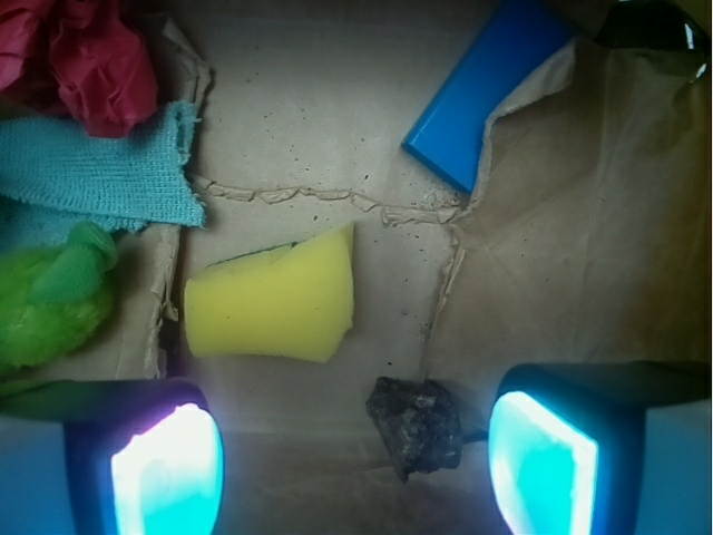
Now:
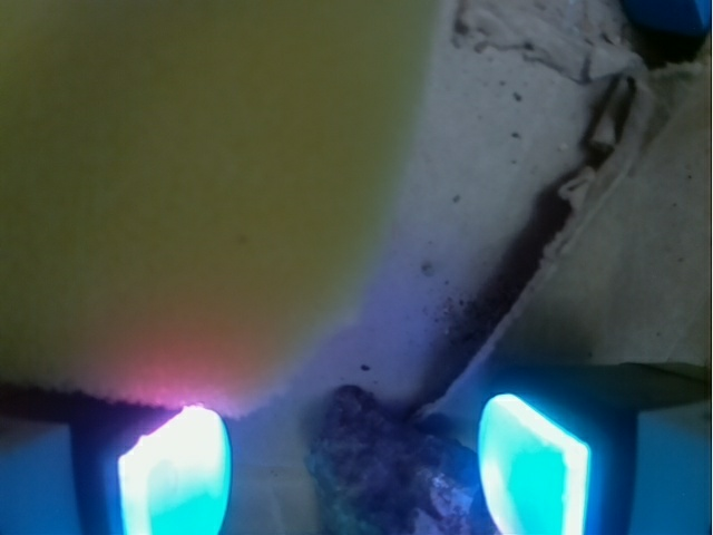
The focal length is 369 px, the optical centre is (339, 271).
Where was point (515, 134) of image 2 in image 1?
[421, 249]
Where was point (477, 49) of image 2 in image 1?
[394, 226]
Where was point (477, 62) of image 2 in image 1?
[396, 230]
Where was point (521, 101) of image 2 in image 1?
[419, 237]
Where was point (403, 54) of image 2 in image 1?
[367, 235]
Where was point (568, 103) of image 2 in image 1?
[439, 232]
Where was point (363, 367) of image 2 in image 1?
[389, 363]
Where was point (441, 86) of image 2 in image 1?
[384, 242]
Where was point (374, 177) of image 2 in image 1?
[370, 279]
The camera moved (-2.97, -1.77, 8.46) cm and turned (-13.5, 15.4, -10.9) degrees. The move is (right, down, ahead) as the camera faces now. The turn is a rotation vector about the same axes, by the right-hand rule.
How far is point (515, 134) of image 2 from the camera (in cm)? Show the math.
Match in image 1: (421, 249)
Lens distortion: small
Corrected for the turn = (421, 249) rotated by (13.5, -15.4, 10.9) degrees = (333, 167)
Disparity in x = 333 - 515 = -182 px
Pixels from centre = 333 - 339 = -6 px
Depth = (focal length * move right - pixels from centre * move ahead) / disparity = (369 * (-2.97) - (-6) * 8.46) / (-182) = (-1095.93 - (-50.76)) / (-182) = -1045.17 / (-182) = 5.7 cm
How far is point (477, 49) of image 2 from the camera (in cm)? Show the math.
Match in image 1: (394, 226)
Lens distortion: too large to triangulate
Depth by eye ~ 5.0 cm
